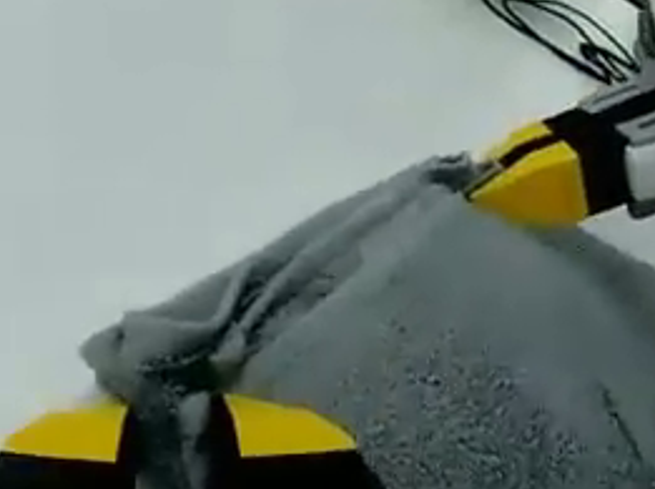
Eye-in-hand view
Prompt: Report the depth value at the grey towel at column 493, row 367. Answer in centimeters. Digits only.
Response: 15.3

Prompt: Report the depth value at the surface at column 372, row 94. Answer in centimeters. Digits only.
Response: 28.6

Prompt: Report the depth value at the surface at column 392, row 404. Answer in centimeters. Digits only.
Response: 13.7

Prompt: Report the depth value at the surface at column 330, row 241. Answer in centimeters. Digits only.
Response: 16.4

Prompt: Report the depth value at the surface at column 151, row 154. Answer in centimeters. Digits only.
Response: 19.2

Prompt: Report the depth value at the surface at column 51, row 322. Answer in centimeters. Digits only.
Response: 13.4

